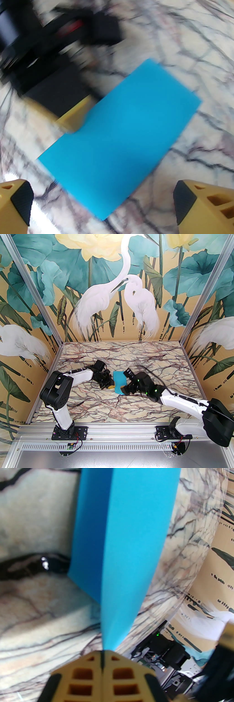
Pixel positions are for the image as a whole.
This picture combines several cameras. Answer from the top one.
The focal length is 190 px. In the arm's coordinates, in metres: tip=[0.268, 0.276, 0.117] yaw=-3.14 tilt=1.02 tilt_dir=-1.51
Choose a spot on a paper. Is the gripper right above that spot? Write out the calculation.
Paper: pixel (125, 135)
Going straight down, the gripper lands at: (117, 195)
Error right in the image ≈ 0.010 m
Error up in the image ≈ 0.071 m
Image right, in the arm's axes = (cos(yaw), sin(yaw)) = (cos(-3.14), sin(-3.14)) = (-1.000, -0.002)
Image up, in the arm's axes = (-sin(yaw), cos(yaw)) = (0.002, -1.000)
Move = error right · image right + error up · image up = 0.010 · (-1.000, -0.002) + 0.071 · (0.002, -1.000) = (-0.010, -0.071) m
Goal = tip + move = (0.268, 0.276) + (-0.010, -0.071) = (0.258, 0.205) m
Distance to move = √((-0.010)² + (-0.071)²) = 0.072 m
Lined up (within 0.02 m)? 0.072 ≥ 0.02, so no
